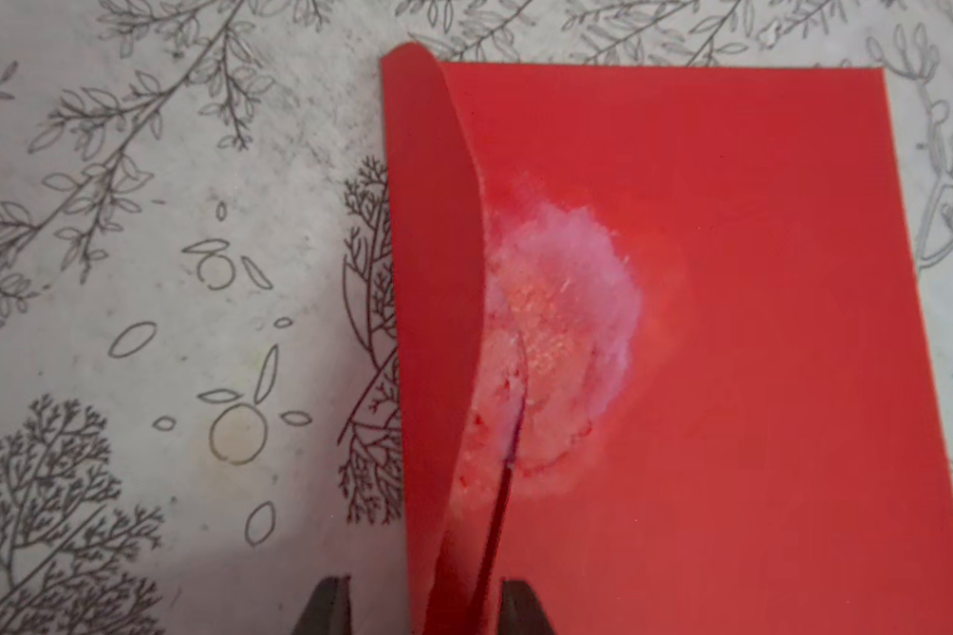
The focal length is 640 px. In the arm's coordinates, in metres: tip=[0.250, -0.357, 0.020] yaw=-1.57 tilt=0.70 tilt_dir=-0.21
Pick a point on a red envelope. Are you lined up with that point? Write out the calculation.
Red envelope: pixel (657, 260)
Spot straight below the gripper: (436, 590)
Gap right in the picture: about 0.042 m
Gap up in the picture: about 0.051 m
Picture right, in the arm's axes = (cos(yaw), sin(yaw)) = (cos(-1.57), sin(-1.57)) = (0.001, -1.000)
Picture up, in the arm's axes = (-sin(yaw), cos(yaw)) = (1.000, 0.001)
Move = gap right * picture right + gap up * picture up = 0.042 * (0.001, -1.000) + 0.051 * (1.000, 0.001) = (0.051, -0.042) m
New position = tip + move = (0.250, -0.357) + (0.051, -0.042) = (0.301, -0.399) m
Length of the move = sqrt(0.051^2 + (-0.042)^2) = 0.066 m
Lined up (within 0.02 m)? 0.066 >= 0.02, so no
